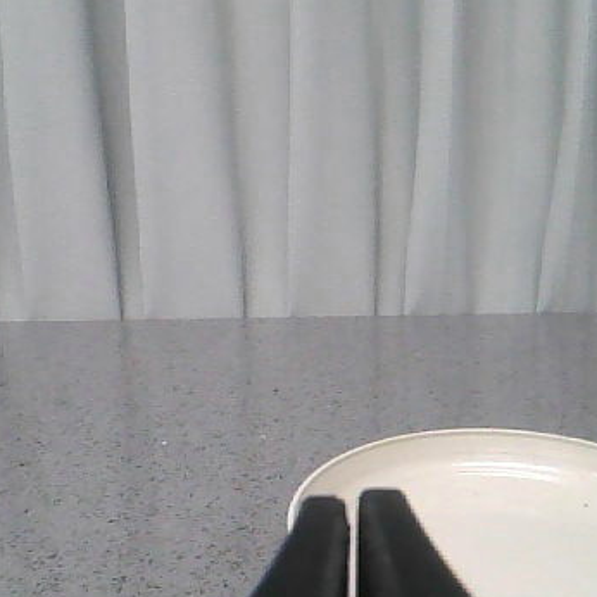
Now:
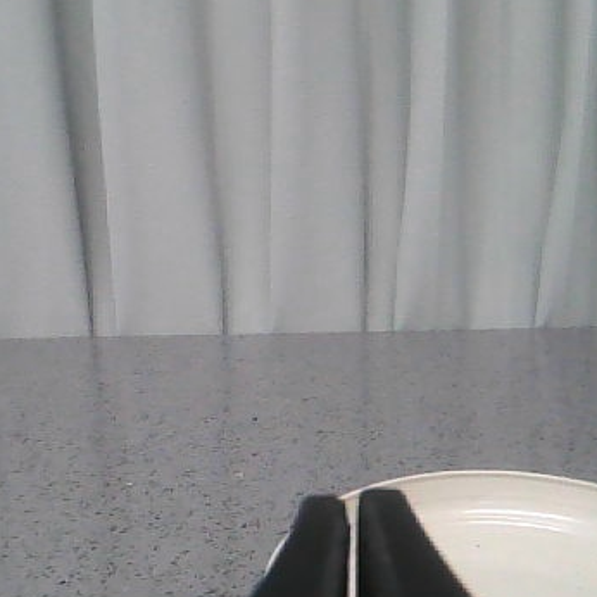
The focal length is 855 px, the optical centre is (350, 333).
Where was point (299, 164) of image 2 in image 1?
[315, 159]
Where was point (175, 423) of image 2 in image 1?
[202, 394]
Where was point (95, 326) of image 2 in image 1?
[126, 309]
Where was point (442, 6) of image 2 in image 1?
[450, 10]
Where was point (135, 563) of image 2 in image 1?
[174, 506]
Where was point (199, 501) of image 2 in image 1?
[227, 457]
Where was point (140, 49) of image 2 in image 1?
[169, 51]
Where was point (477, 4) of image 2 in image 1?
[482, 8]
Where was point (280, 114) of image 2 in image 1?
[298, 112]
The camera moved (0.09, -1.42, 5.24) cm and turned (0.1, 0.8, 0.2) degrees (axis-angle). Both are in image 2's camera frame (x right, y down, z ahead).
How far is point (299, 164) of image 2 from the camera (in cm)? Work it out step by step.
Match in image 1: (315, 159)
Lens distortion: small
With the camera's turn undone = (315, 159) rotated by (-0.1, -0.8, -0.2) degrees = (302, 161)
Disparity in x = 302 - 299 = 3 px, too small to triangulate
Depth ~ 73.8 cm
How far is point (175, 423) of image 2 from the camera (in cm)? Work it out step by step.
Match in image 1: (202, 394)
Lens distortion: small
With the camera's turn undone = (202, 394) rotated by (-0.1, -0.8, -0.2) degrees = (190, 396)
Disparity in y = 396 - 423 = -27 px
Pixels from centre = 396 - 333 = 63 px
Depth = (focal length * move down - pixels from centre * move ahead) / disparity = (855 * (-1.42) - 63 * 5.24) / (-27) = (-1214.1 - 330.12) / (-27) = -1544.22 / (-27) = 57.2 cm
